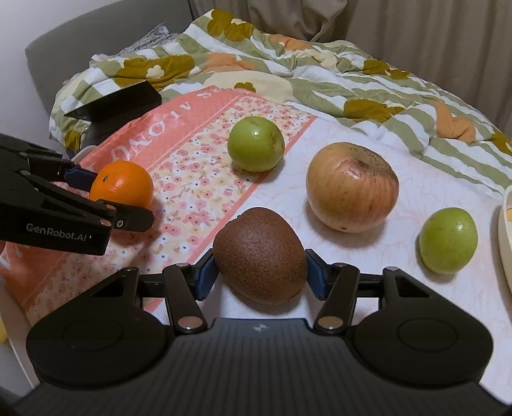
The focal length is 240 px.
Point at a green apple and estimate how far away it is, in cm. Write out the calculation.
Position in the image: (255, 140)
Opposite edges: (230, 132), (282, 157)
Size in the image = √((282 − 230)² + (157 − 132)²) = 58 px
Physical size ≈ 5.2 cm
Distance = focal length × physical size ÷ size in the image = 240 × 5.2 ÷ 58 = 21.5 cm
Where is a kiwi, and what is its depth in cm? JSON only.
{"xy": [258, 253], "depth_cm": 11.6}
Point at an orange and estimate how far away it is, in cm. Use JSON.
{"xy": [123, 182], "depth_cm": 15.6}
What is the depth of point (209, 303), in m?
0.155
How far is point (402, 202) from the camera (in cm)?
20.5
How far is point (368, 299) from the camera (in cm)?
14.8
